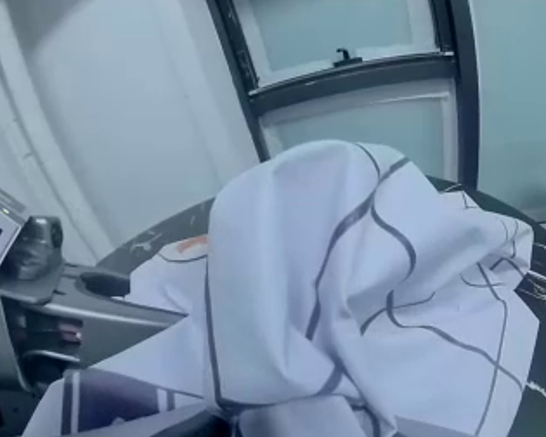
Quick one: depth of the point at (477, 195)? 29.0 cm
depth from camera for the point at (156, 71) 84.8 cm
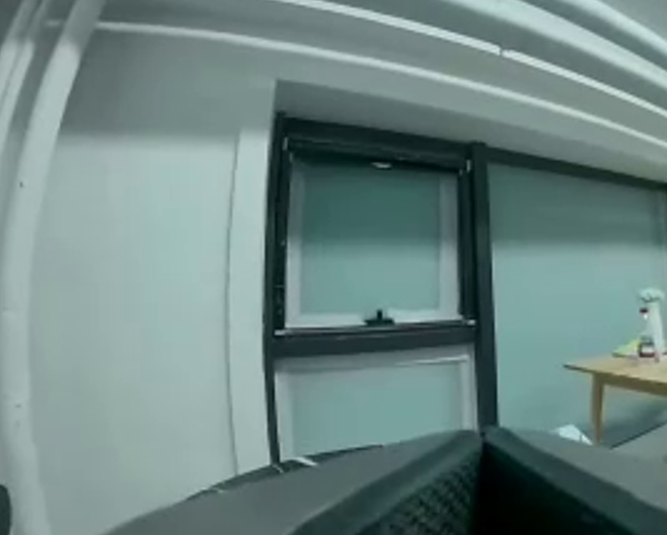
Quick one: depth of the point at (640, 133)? 151.6 cm
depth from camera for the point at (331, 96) 131.3 cm
